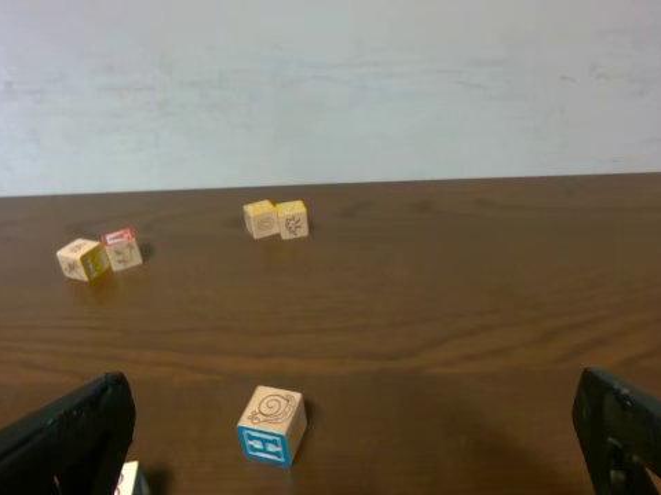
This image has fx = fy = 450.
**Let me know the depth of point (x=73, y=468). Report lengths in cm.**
~8.4 centimetres

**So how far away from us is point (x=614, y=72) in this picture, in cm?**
~52.2 centimetres

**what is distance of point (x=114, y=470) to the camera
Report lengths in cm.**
~9.2 centimetres

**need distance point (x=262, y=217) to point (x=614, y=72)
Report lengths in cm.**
~45.4 centimetres

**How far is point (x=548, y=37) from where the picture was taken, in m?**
~0.505 metres

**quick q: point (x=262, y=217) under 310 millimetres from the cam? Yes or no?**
No

